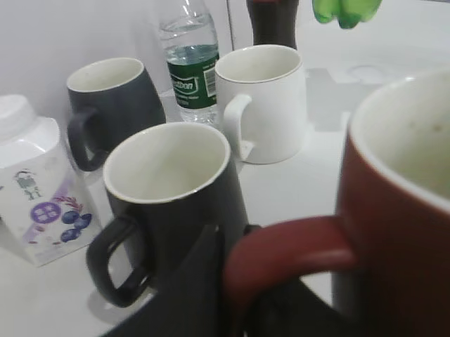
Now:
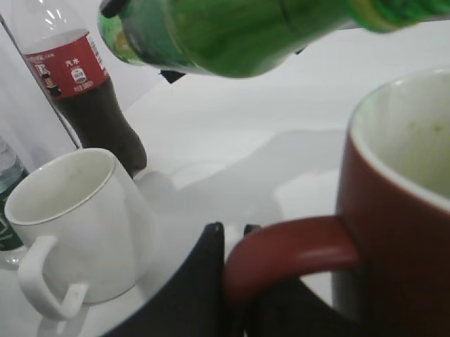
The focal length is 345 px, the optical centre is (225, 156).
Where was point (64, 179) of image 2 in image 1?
[249, 65]
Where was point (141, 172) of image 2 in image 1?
hidden
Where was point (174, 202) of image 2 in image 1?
[319, 117]
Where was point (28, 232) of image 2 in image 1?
[231, 87]
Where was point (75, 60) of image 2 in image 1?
out of view
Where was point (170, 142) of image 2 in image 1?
[320, 71]
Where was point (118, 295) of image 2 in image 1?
[267, 164]
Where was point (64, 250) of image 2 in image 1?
[251, 111]
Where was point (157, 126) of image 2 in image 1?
[309, 56]
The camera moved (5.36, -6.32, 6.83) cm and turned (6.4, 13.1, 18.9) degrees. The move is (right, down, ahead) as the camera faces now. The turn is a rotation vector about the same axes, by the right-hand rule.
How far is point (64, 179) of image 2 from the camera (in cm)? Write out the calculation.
In image 1: (249, 65)
Lens distortion: small
Without the rotation = (249, 65) rotated by (-6.4, -13.1, -18.9) degrees = (147, 113)
Parallax in x = 147 - 64 = 83 px
Pixels from centre = 147 - 225 = -78 px
Depth = (focal length × move right - pixels from centre × move ahead) / parallax = (345 × 5.36 - (-78) × 6.83) / 83 = (1849.2 - (-532.74)) / 83 = 2381.94 / 83 = 28.7 cm
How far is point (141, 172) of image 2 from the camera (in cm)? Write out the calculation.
In image 1: hidden, so can't triangulate
Estimated depth ≈ 40.1 cm
